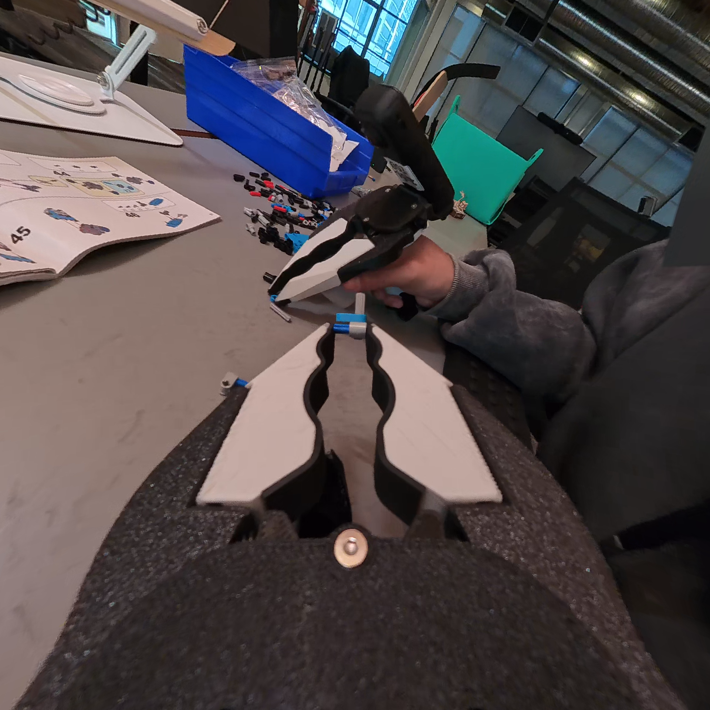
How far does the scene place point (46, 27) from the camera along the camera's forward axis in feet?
6.508

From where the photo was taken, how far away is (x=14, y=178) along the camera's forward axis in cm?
21.9

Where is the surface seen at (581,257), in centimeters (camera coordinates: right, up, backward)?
(91.6, 39.4, -120.3)

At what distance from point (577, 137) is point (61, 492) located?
6825 mm

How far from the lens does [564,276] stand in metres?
1.223

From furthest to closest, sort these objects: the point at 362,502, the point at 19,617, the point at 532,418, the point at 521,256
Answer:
the point at 521,256 → the point at 532,418 → the point at 362,502 → the point at 19,617

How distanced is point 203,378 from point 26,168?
0.770ft

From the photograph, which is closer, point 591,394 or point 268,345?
point 268,345

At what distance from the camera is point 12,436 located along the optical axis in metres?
0.133

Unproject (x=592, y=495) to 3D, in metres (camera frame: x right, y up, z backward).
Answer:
(0.173, -0.102, -0.217)

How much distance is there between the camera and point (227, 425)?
80 mm

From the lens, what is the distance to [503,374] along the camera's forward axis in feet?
1.142

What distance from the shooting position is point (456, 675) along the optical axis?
0.039m

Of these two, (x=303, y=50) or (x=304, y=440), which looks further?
(x=303, y=50)

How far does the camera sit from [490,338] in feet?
1.082

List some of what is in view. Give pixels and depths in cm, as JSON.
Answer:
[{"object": "small blue-and-grey assembly", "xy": [350, 325], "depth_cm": 13.9}, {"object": "grey table", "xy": [134, 384], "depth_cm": 17.3}, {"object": "teal bin", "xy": [480, 169], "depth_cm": 121.7}, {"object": "thin grey axle", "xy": [280, 312], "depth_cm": 27.0}, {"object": "blue bin", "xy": [269, 127], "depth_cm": 47.6}]

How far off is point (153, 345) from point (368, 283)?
18.0 cm

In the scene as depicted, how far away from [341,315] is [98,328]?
6.29 inches
